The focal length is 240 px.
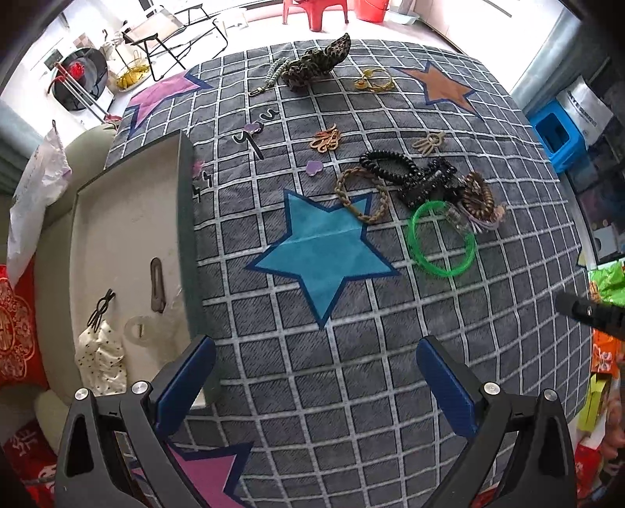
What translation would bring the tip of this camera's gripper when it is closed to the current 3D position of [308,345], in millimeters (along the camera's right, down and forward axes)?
(-6, 34, 76)

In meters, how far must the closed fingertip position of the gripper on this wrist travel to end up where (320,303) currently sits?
0.083

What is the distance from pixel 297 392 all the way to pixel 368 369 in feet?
0.224

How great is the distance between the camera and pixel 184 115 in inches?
10.43

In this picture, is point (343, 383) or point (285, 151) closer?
point (343, 383)

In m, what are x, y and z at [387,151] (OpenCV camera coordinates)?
(0.079, -0.126, 0.233)

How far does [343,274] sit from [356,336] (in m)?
0.057

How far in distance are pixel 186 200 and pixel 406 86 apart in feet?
1.106

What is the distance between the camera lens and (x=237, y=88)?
0.269 metres

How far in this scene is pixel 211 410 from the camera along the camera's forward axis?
7.68 inches

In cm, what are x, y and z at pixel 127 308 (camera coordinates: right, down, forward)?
(-21.3, 4.7, 21.0)

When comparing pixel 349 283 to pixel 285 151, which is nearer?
pixel 349 283

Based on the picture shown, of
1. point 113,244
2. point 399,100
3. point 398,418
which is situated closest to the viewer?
point 398,418

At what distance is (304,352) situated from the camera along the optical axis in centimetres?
20.5

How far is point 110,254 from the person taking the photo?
223mm

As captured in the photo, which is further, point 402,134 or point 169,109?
point 169,109

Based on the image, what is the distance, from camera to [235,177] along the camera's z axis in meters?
0.237

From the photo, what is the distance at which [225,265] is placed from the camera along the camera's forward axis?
0.726ft

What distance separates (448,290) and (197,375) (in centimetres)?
22.3

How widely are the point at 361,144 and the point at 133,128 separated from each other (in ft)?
1.228

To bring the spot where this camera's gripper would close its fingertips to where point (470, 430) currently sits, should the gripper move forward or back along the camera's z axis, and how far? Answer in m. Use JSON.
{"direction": "back", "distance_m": 0.077}

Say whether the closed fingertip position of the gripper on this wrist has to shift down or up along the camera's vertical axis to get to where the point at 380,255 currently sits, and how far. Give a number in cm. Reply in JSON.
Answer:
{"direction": "up", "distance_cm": 4.5}

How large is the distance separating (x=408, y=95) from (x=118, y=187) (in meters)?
0.426

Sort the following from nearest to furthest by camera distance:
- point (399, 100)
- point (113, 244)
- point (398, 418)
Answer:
point (398, 418) → point (113, 244) → point (399, 100)

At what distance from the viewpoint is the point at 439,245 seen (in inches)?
8.69

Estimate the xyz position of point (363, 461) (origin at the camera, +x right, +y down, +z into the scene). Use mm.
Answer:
(49, 197, 183)

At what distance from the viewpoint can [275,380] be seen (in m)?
0.201
